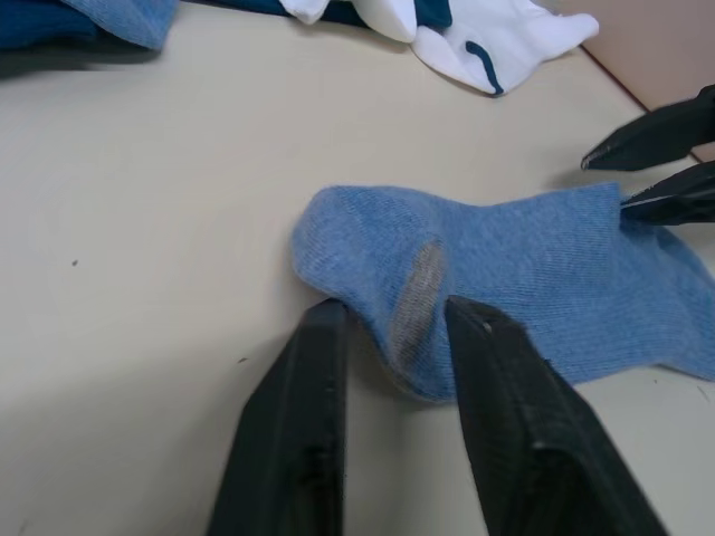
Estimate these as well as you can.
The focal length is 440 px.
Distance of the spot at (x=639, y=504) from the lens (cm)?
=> 5.3
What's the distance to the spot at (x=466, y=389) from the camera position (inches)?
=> 3.2
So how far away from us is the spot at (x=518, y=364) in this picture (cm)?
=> 6.9
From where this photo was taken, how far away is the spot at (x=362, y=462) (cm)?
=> 9.4
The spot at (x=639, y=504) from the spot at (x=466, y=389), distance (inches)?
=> 1.3
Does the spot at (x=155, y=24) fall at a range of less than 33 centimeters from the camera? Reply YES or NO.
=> YES
